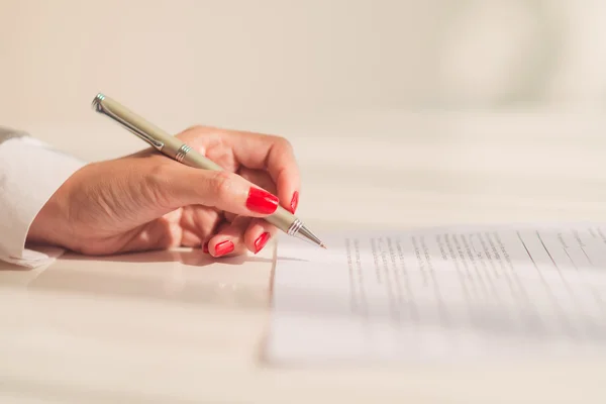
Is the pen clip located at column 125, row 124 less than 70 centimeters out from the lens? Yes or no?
yes
